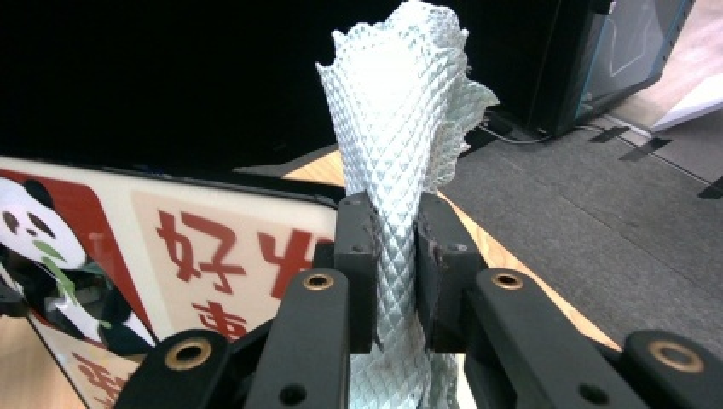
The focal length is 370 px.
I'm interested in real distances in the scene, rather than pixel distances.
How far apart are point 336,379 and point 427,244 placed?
0.136 feet

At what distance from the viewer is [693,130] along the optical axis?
4.586 feet

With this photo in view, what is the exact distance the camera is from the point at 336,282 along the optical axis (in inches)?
2.77

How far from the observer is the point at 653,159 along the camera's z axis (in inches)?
52.52

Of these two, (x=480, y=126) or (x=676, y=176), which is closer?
(x=676, y=176)

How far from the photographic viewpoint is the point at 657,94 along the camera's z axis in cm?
156.7

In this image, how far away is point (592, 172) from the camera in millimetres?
1335

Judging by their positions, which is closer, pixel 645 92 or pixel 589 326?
pixel 589 326

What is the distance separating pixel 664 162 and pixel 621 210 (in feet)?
0.992

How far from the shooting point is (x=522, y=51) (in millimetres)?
1259

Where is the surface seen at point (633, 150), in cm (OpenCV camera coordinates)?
(102.1, -20.0, 137.4)

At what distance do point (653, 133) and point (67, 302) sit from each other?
180.0 cm

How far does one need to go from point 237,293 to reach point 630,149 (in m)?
1.633

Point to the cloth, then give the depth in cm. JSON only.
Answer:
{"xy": [401, 128], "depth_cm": 9.3}

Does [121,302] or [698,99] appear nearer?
[121,302]

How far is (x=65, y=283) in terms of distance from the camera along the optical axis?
9.45 inches

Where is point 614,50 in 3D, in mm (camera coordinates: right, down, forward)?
(921, -559, 1331)

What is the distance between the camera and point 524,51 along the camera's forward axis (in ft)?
4.110
